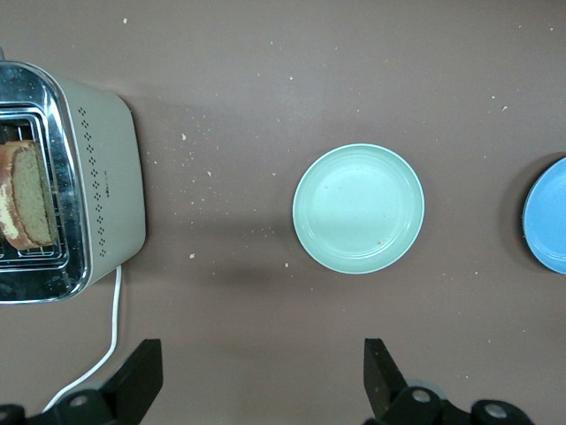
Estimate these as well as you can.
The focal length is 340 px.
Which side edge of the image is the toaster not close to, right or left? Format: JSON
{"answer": "right"}
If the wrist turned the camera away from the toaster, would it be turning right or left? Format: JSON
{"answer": "right"}
